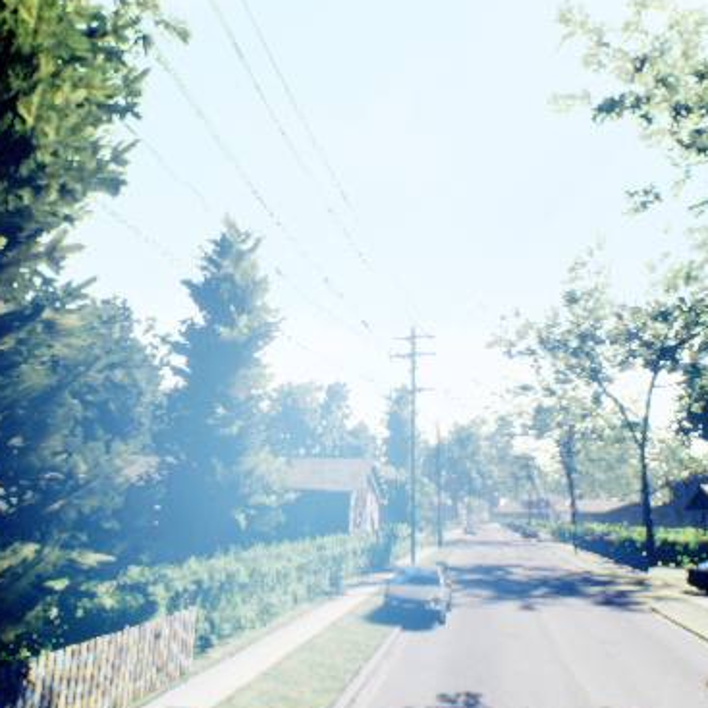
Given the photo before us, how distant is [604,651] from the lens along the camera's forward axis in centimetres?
1644

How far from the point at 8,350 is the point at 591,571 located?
3912 centimetres

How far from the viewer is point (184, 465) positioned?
34876 mm

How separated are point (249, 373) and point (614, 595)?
70.2 feet

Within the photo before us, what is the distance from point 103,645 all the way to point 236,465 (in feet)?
74.9

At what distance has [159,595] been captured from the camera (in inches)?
472

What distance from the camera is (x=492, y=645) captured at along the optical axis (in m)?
16.7

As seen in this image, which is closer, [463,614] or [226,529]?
[463,614]

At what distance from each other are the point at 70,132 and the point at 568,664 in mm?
15141

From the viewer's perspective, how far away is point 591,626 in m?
20.1

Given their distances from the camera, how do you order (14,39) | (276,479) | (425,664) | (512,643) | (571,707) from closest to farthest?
(14,39), (571,707), (425,664), (512,643), (276,479)

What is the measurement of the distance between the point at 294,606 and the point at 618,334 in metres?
34.8

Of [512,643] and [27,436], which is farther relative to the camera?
[512,643]

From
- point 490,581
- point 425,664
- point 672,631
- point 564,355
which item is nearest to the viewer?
point 425,664

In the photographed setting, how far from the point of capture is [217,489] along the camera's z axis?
3330cm

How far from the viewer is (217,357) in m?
35.4

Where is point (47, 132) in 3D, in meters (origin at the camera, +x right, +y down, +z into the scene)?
(-3.70, -2.66, 7.34)

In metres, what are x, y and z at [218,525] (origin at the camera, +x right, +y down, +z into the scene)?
(-7.87, 9.97, 35.58)

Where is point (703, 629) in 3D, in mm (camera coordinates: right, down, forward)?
(10894, 8660, 19569)

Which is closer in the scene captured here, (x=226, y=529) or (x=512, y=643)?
(x=512, y=643)

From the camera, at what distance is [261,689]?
11545 mm

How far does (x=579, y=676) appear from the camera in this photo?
1378 centimetres

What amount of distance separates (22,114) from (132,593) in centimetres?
851
